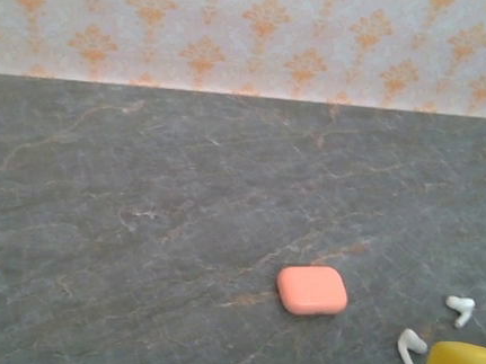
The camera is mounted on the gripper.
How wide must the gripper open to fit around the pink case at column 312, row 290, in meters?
Roughly 0.043 meters.

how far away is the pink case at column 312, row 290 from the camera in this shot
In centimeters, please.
Roughly 38.6 centimeters.

